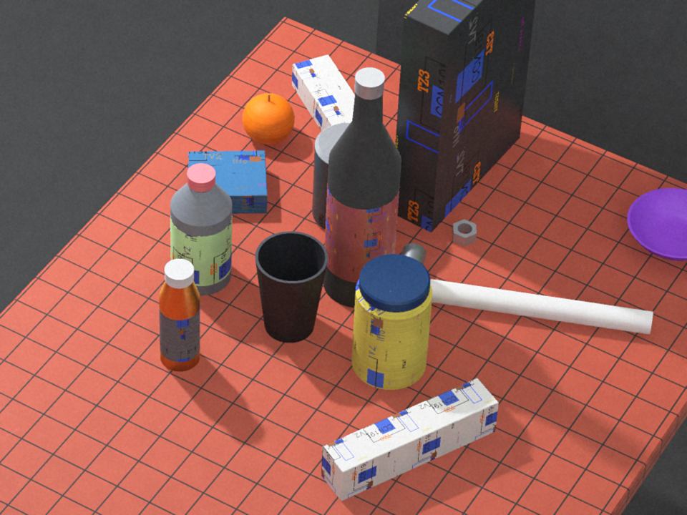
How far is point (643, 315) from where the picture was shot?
2.827 m

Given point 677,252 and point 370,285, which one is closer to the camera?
point 370,285

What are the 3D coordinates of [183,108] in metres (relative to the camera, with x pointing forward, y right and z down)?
(4.067, -0.247, -0.231)

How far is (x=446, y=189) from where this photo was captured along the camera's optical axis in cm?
292.1

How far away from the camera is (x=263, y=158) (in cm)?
297.2

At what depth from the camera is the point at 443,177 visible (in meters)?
2.897

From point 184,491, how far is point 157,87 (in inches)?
59.95

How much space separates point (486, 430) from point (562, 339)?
0.165 meters

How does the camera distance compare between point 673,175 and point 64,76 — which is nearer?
point 673,175

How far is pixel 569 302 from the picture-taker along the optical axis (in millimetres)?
2837

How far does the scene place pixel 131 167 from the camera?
3970 millimetres

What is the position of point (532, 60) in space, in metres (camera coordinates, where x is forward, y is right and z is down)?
(3.395, 0.243, -0.254)

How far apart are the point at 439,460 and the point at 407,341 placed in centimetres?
12.6

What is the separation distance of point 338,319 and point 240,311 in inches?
4.19

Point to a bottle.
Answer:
[361, 192]

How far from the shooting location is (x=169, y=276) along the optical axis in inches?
105.99

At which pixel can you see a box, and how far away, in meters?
(408, 439), 2.664 meters

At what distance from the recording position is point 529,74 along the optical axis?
3.413 meters

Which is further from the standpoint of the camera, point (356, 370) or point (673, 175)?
point (673, 175)
